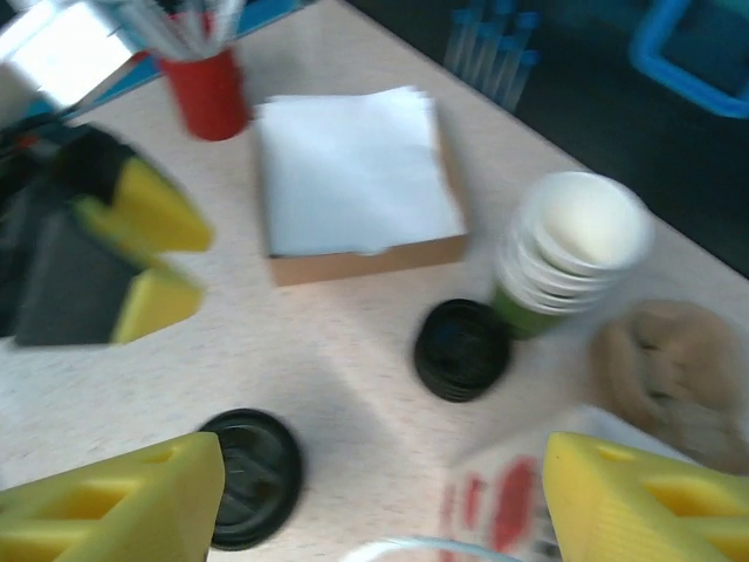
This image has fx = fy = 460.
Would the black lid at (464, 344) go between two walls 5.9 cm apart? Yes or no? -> no
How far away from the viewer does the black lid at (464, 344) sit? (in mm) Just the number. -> 429
